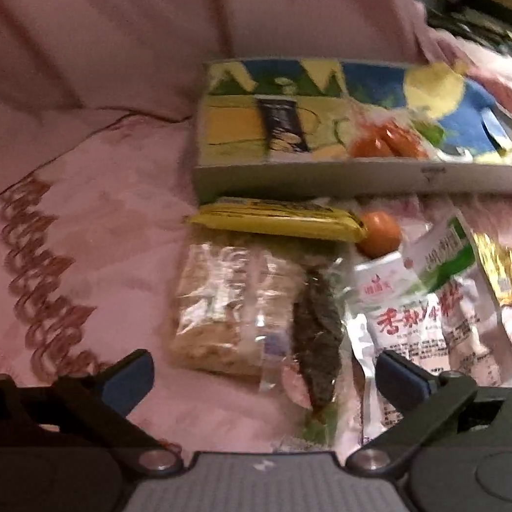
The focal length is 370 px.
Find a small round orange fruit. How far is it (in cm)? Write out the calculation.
Pixel: (381, 232)
Endpoints: (376, 258), (383, 210)
Span in the image = √((383 - 376)² + (258 - 210)²) = 49 px
Real span ≈ 3.4 cm
Depth = focal length · real span / span in the image = 370 · 3.4 / 49 = 25.7 cm
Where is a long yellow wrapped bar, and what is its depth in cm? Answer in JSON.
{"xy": [276, 218], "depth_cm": 21.6}
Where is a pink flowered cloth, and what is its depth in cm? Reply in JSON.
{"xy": [67, 268], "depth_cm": 21.7}
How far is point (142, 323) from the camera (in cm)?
19.6
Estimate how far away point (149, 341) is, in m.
0.190
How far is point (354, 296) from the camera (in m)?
0.223
